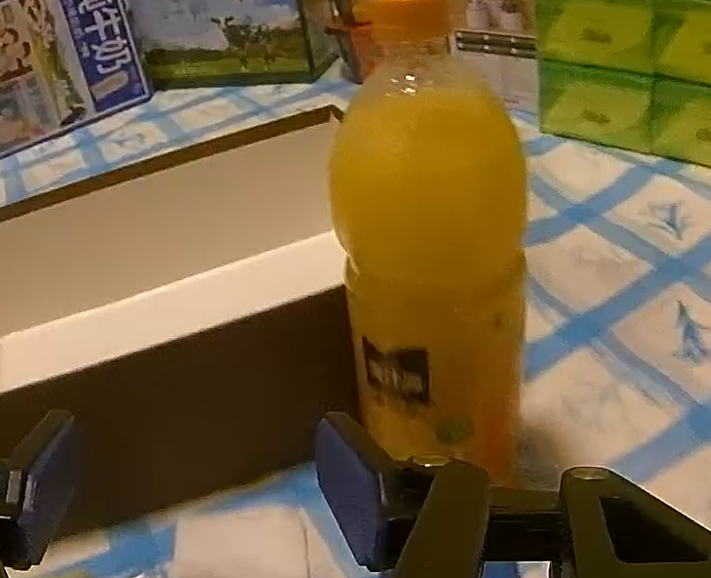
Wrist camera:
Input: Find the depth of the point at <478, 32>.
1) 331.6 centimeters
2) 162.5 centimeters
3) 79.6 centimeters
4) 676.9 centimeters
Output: 3
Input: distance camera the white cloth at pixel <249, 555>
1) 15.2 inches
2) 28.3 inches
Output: 1
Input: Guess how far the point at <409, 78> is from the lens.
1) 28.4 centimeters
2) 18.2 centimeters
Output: 1
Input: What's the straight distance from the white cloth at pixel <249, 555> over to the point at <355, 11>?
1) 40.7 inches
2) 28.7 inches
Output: 2
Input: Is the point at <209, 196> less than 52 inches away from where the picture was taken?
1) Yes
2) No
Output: 1
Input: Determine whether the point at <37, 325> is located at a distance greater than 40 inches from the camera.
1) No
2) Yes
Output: 1
